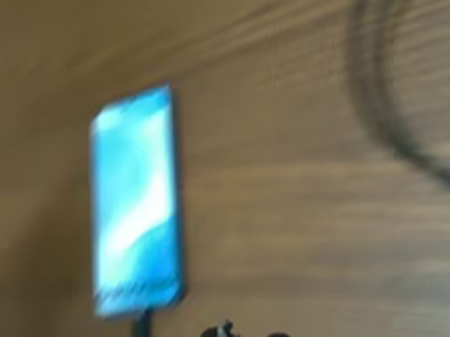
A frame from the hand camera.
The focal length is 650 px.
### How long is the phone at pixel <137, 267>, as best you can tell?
0.159 m

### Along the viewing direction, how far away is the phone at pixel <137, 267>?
0.456 m

